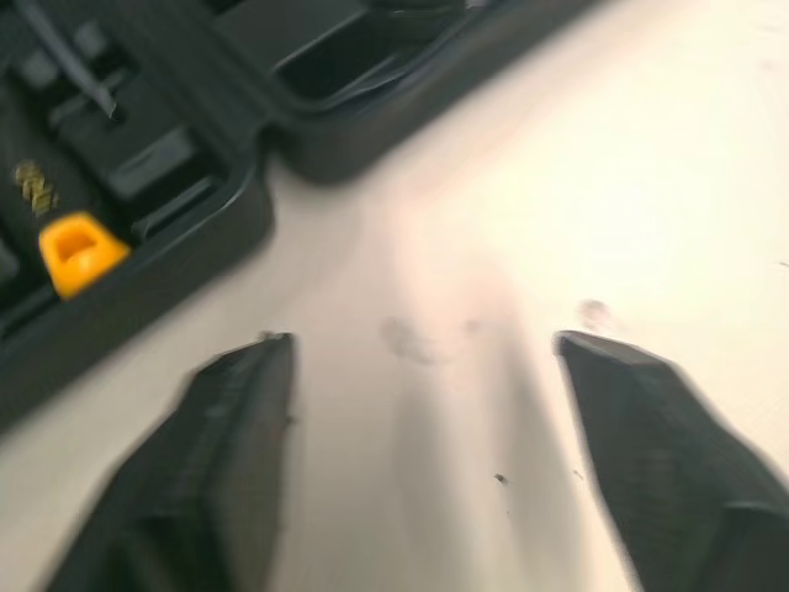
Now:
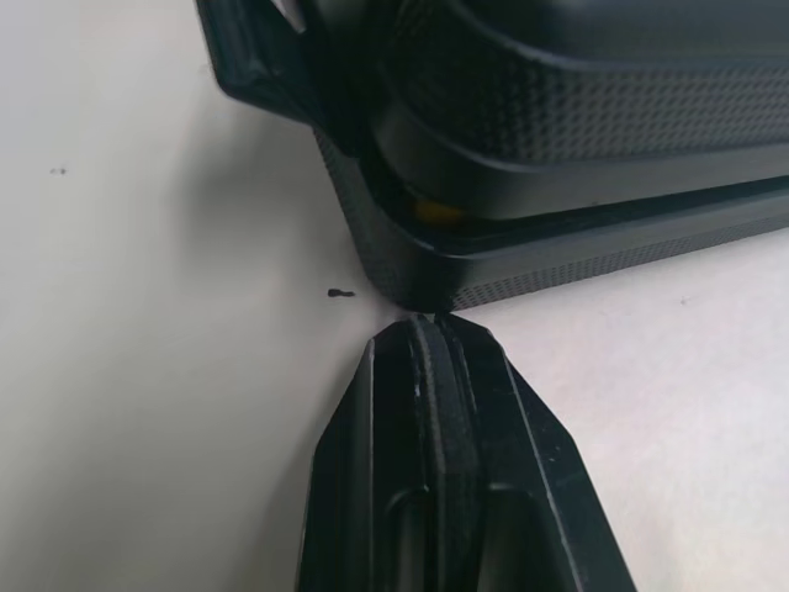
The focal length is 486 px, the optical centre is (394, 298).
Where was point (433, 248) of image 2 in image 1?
moved
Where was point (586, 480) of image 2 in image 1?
on the gripper
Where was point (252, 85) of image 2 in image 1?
moved
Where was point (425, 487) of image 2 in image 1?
moved
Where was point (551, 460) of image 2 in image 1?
on the gripper
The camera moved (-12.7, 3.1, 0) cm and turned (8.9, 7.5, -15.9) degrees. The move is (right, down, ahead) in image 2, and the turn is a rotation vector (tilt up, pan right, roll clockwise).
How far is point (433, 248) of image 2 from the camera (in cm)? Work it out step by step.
Match in image 1: it moved, so can't triangulate
Depth by eye ≈ 7.2 cm
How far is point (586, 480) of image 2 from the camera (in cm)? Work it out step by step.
Match in image 1: it moves with the camera, so can't triangulate
Depth by eye ≈ 5.8 cm
